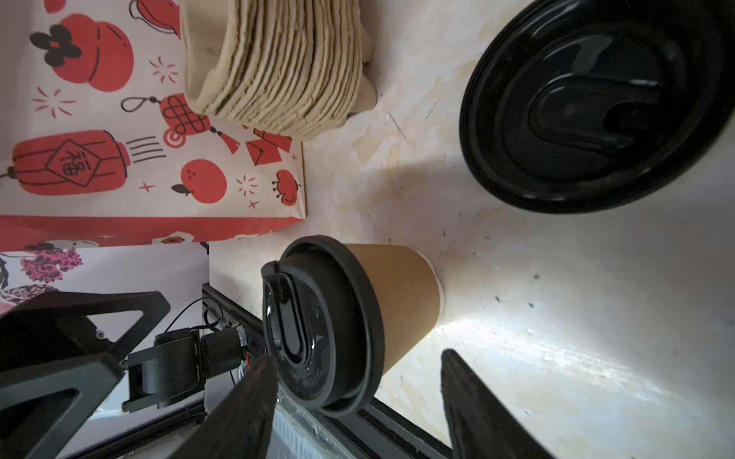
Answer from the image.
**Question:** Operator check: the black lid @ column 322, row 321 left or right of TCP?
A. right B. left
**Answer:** B.

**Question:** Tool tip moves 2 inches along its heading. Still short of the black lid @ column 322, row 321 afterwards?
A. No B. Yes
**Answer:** A.

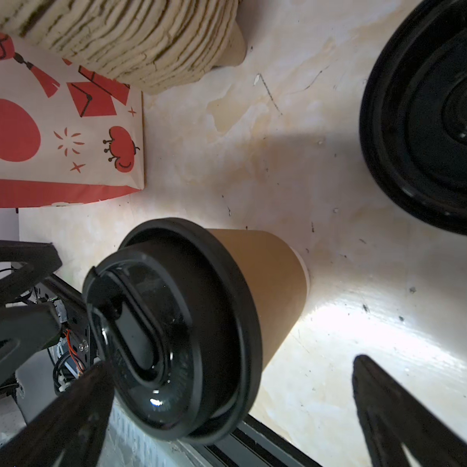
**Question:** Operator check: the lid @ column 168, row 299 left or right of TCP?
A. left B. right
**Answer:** A.

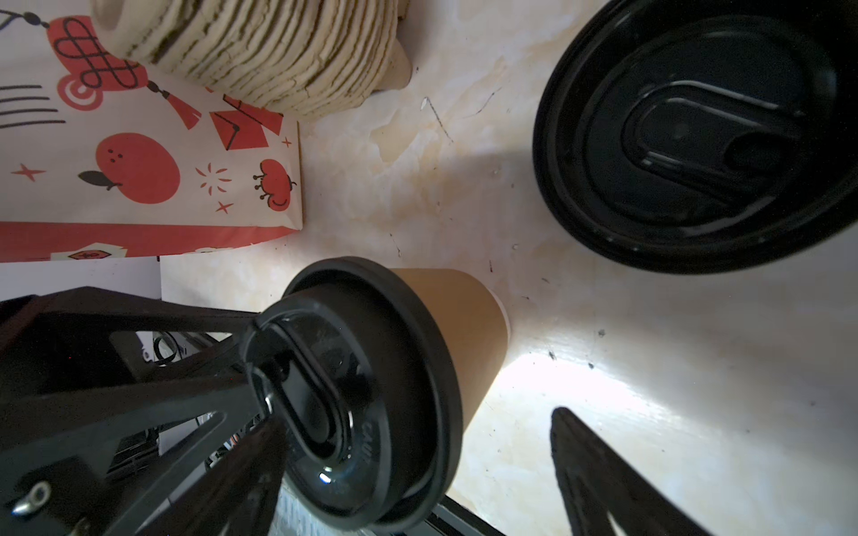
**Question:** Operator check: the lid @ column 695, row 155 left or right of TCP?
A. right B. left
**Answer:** A.

